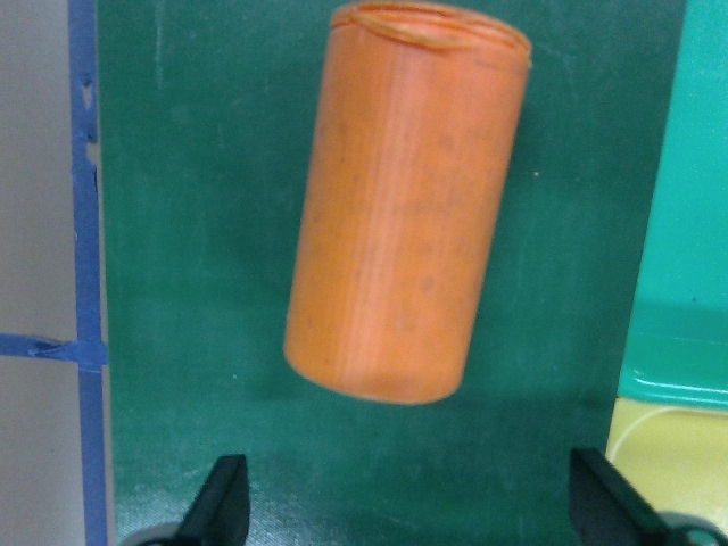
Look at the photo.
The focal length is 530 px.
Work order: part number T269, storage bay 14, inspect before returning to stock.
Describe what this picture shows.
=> An orange cylinder lies on a dark green surface, with blue tape on the left, green and yellow items on the right, and dark gripper tips at the bottom.
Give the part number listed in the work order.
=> T269
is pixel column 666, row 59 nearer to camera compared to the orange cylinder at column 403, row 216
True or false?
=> False
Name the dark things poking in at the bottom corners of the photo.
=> The gripper's fingertips
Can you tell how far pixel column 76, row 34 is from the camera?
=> 7.7 in
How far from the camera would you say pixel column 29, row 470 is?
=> 9.3 in
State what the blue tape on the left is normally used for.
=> Tape like this is normally used for marking or masking off areas of a surface.
